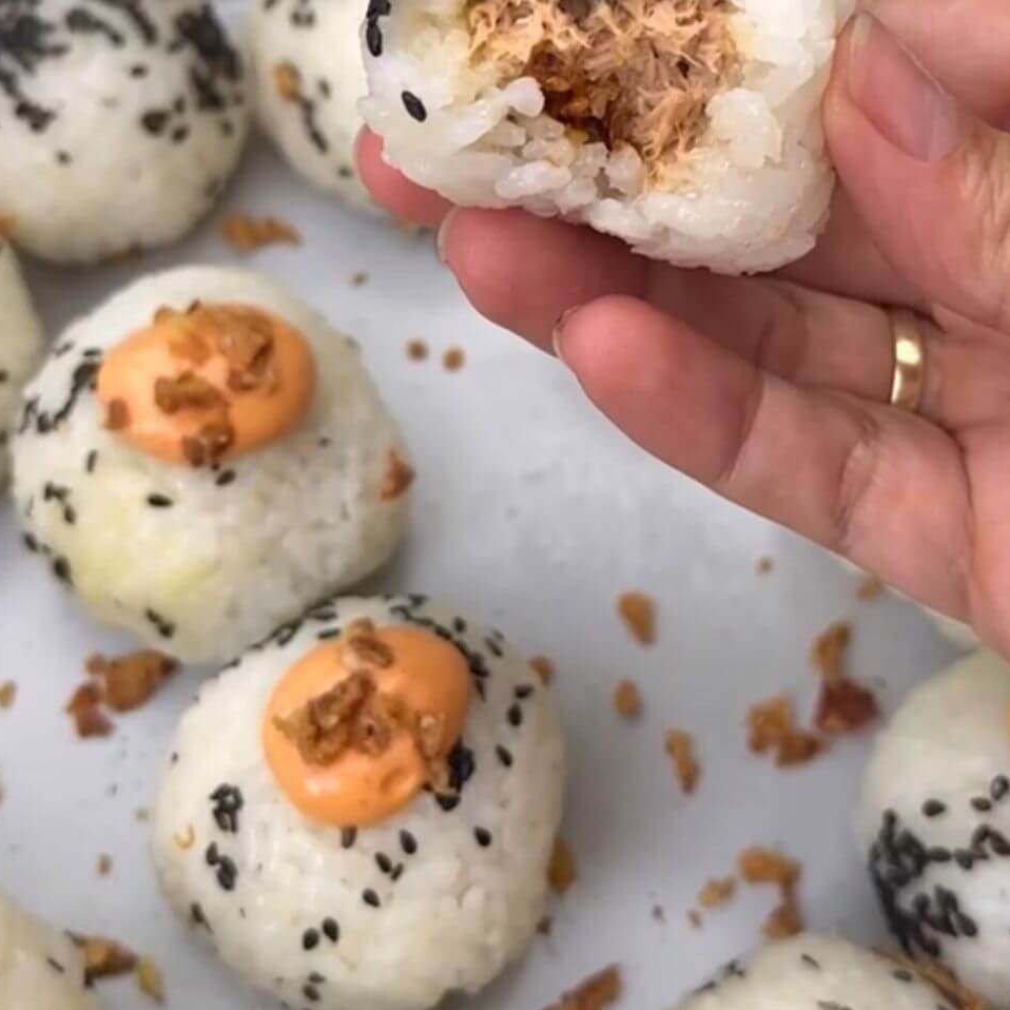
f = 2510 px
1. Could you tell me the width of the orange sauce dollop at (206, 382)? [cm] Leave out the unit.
2.7
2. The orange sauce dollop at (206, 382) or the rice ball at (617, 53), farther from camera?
orange sauce dollop
